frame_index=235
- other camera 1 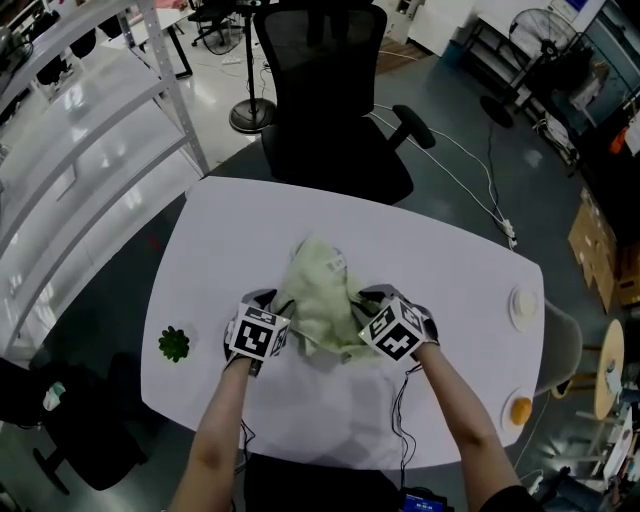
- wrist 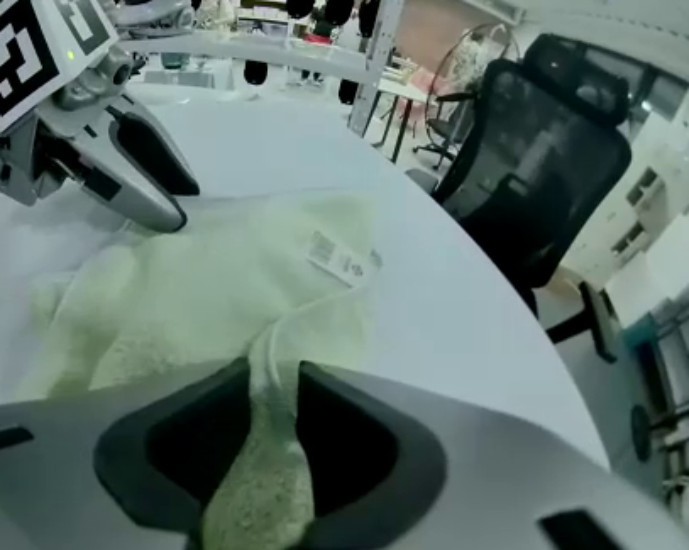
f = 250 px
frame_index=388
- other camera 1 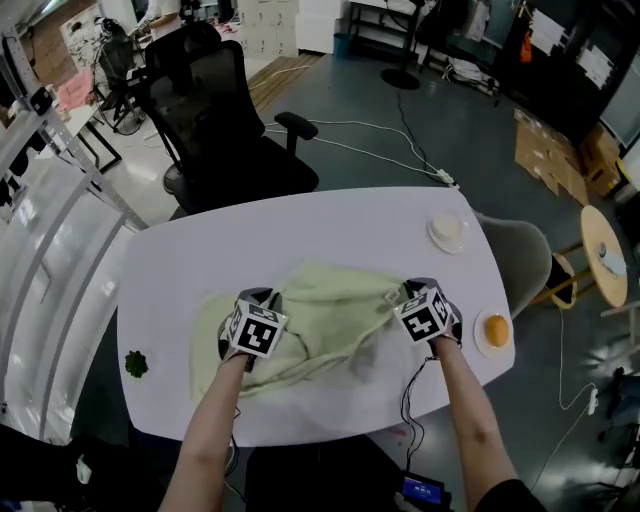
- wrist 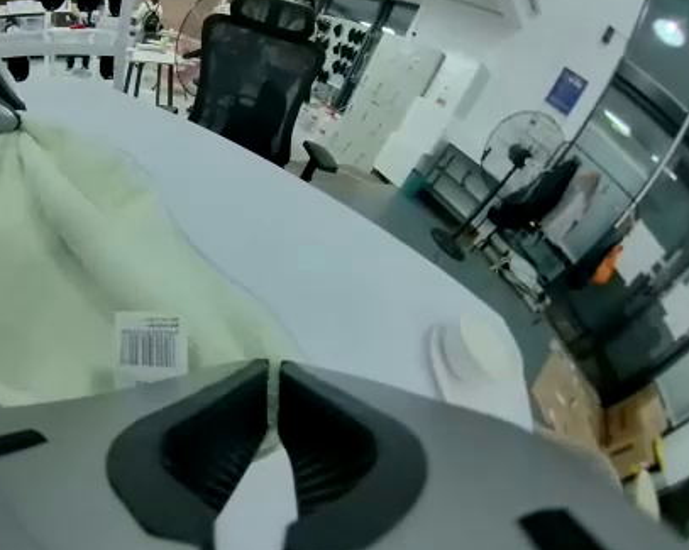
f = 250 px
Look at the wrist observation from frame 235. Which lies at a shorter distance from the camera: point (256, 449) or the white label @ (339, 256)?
That would be point (256, 449).
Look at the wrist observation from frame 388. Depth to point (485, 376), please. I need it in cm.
The depth is 24.1cm.
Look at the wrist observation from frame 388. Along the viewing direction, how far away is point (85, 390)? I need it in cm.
It's about 9.7cm away.
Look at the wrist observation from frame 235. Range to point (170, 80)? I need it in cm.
I'd estimate 121.3cm.
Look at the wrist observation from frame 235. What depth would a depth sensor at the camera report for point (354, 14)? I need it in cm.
I'd say 93.1cm.
